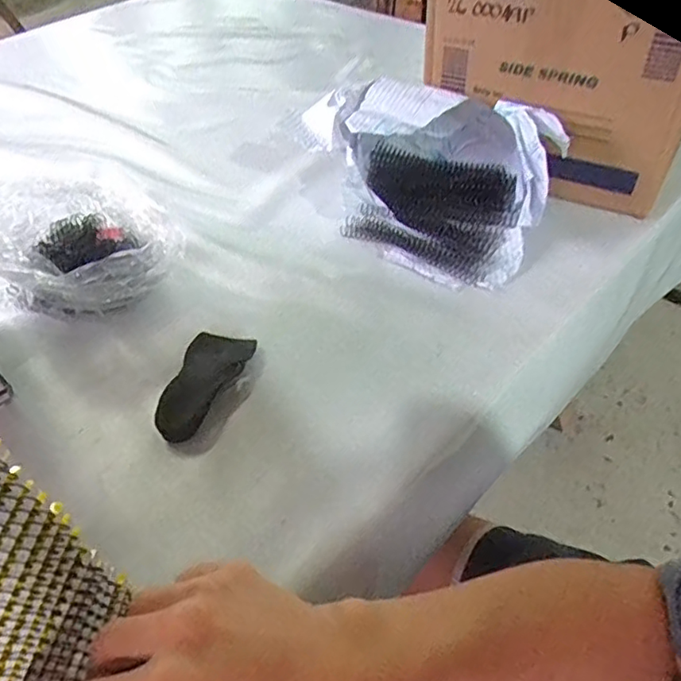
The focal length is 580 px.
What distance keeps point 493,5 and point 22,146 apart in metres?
0.655

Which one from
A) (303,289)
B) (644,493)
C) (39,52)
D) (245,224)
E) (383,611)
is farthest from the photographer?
(644,493)

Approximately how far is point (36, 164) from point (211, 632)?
0.758 m

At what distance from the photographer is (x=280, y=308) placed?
55.6 centimetres

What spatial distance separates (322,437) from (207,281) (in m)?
0.226

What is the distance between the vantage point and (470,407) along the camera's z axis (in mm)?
475

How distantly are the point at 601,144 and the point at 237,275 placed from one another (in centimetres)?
39.2

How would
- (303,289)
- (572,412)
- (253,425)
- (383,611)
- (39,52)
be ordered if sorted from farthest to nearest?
(572,412) > (39,52) > (303,289) > (253,425) > (383,611)

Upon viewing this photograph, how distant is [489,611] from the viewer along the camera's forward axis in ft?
0.911

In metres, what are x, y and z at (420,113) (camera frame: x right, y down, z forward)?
(0.080, -0.228, 0.577)

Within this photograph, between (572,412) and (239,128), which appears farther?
(572,412)

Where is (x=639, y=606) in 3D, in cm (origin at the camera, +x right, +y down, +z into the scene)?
(14.6, 13.0, 28.0)

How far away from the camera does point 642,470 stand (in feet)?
4.212

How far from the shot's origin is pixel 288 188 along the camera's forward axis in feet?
2.320

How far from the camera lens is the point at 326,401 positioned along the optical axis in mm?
487

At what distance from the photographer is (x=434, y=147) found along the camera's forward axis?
662 millimetres

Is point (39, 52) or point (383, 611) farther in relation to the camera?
point (39, 52)

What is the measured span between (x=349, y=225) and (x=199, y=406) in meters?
0.267

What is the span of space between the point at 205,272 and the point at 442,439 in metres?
0.303

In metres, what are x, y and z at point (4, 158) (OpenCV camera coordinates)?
(-0.467, -0.253, 0.801)

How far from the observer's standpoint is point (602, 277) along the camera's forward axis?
0.583m

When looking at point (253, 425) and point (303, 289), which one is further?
point (303, 289)

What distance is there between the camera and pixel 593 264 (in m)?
0.564
